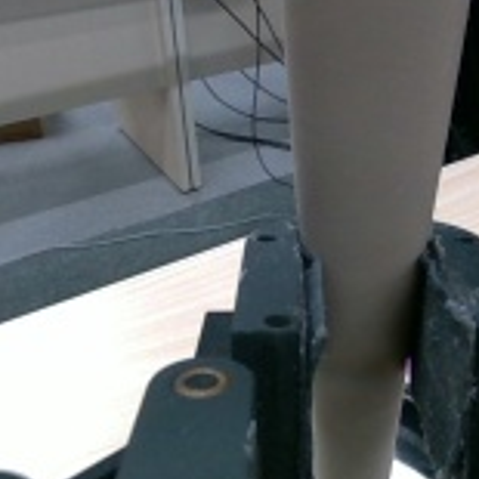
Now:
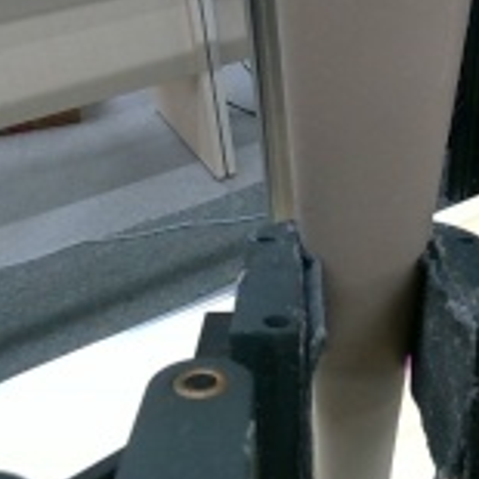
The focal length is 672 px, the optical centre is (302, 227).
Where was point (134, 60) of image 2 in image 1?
[105, 70]
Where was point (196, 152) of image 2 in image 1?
[161, 167]
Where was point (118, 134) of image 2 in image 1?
[81, 149]
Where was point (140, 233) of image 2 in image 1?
[106, 241]
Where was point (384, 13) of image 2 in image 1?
moved
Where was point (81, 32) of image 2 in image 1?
[55, 40]
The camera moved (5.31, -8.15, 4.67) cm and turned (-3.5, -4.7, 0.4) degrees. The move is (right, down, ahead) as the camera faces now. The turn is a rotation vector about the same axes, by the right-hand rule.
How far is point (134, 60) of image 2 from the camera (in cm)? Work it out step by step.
In image 1: (105, 70)
Lens distortion: small
With the camera's turn undone = (105, 70) rotated by (3.5, 4.7, -0.4) degrees = (160, 31)
Parallax in y = 31 - 60 = -29 px
Pixels from centre = 31 - 227 = -196 px
Depth = (focal length * move down - pixels from centre * move ahead) / parallax = (672 * (-8.15) - (-196) * 4.67) / (-29) = (-5476.8 - (-915.32)) / (-29) = -4561.48 / (-29) = 157.3 cm
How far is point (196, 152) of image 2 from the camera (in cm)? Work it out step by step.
In image 1: (161, 167)
Lens distortion: small
With the camera's turn undone = (161, 167) rotated by (3.5, 4.7, -0.4) degrees = (216, 127)
Parallax in y = 127 - 152 = -25 px
Pixels from centre = 127 - 227 = -100 px
Depth = (focal length * move down - pixels from centre * move ahead) / parallax = (672 * (-8.15) - (-100) * 4.67) / (-25) = (-5476.8 - (-467)) / (-25) = -5009.8 / (-25) = 200.4 cm
